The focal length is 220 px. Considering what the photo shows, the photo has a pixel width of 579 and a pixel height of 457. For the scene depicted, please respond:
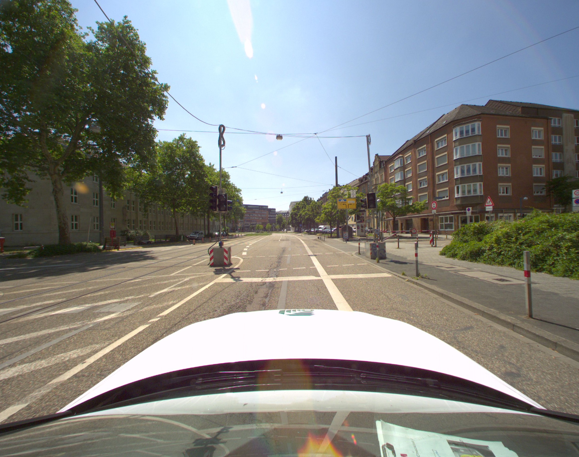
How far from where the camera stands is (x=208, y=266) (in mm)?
9374

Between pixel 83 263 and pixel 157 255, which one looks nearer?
pixel 83 263

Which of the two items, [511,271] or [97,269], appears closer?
[511,271]

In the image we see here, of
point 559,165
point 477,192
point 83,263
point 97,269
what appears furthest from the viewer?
point 559,165

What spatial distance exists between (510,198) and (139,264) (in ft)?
142

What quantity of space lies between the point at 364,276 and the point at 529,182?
133 ft

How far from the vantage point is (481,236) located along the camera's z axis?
9631 millimetres

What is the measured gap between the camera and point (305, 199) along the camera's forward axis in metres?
65.8

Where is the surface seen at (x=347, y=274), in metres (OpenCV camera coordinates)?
(1.76, 1.53, 7.12)

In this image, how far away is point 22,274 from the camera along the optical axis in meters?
8.74

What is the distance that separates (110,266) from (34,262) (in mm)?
8322

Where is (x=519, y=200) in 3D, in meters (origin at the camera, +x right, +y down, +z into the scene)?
(31.78, -3.66, 30.55)

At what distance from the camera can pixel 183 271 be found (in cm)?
848

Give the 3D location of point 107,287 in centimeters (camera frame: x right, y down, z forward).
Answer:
(-533, 170, 619)

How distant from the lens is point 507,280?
5501mm

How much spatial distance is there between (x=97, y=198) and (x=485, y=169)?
182 ft

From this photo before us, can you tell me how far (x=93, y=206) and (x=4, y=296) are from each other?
33851 millimetres

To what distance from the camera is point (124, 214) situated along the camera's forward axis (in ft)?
122

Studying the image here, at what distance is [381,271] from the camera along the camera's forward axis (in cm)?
763

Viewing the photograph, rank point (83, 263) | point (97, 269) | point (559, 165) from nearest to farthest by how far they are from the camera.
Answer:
point (97, 269)
point (83, 263)
point (559, 165)

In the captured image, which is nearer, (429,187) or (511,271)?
(511,271)

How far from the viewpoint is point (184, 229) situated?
60.8 m

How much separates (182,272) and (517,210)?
39489 millimetres
